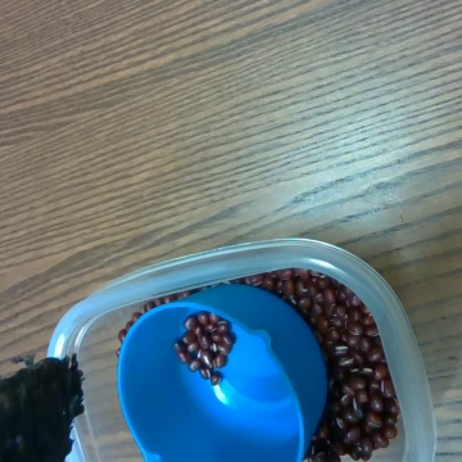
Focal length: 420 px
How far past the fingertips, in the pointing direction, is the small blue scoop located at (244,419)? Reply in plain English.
Close to 7.3 centimeters.
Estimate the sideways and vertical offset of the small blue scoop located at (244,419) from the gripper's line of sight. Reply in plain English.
Shift 2.0 centimeters left and 9.6 centimeters down.
